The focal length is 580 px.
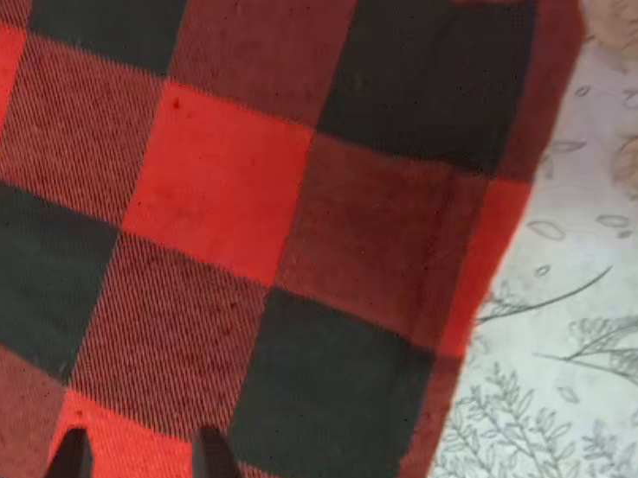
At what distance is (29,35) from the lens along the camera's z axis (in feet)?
0.43

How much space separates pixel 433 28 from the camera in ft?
0.46

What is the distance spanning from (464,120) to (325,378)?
2.53 inches

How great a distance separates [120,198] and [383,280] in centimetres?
6.6

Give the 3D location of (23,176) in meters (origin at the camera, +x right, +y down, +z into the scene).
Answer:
(-0.078, -0.014, 0.141)

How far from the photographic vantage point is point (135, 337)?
149 mm

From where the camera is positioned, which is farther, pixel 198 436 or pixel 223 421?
pixel 223 421

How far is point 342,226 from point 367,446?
0.05m

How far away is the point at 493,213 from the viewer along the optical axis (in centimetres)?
14.3

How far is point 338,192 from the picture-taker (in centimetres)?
14.7

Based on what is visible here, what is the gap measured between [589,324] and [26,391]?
6.27 inches

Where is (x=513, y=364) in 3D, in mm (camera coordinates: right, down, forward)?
(52, 32, 204)

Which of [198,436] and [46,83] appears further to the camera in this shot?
[46,83]

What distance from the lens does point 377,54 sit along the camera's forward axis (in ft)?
0.47

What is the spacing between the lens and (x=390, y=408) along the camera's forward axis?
152 millimetres

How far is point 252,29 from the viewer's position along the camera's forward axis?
14.0cm

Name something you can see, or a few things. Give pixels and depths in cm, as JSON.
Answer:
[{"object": "fabric", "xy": [110, 129], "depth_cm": 14.0}]
